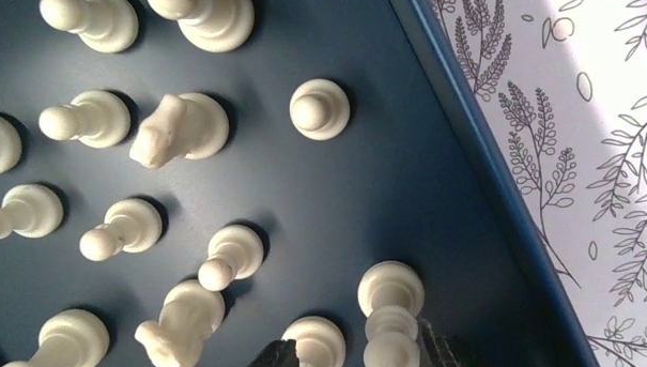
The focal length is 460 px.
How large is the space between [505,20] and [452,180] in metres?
0.04

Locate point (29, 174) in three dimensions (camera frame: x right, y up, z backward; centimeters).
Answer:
(-8.6, 0.2, -14.1)

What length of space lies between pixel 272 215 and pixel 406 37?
0.06 metres

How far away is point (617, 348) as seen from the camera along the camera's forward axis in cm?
13.2

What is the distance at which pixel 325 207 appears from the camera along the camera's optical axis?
0.13 meters

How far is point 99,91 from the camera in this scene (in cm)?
12.9

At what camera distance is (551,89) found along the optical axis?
120mm

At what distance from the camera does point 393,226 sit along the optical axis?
130 millimetres

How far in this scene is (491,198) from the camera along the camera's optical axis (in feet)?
0.40

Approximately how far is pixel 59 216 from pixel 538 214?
13.9 centimetres

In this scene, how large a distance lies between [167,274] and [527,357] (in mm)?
112

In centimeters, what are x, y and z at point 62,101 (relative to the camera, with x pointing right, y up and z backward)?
(-7.3, 2.3, -13.5)

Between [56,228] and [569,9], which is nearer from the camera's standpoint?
[569,9]

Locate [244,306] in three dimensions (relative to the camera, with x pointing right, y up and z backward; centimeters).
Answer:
(-2.4, -3.8, -14.1)

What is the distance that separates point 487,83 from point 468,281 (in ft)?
0.18

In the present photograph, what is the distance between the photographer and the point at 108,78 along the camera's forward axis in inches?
5.20

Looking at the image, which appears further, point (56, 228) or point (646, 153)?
point (56, 228)

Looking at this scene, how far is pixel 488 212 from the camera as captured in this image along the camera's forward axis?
0.413ft

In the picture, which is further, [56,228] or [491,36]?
[56,228]

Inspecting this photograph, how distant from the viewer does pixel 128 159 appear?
0.14 metres

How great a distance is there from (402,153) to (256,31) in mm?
51
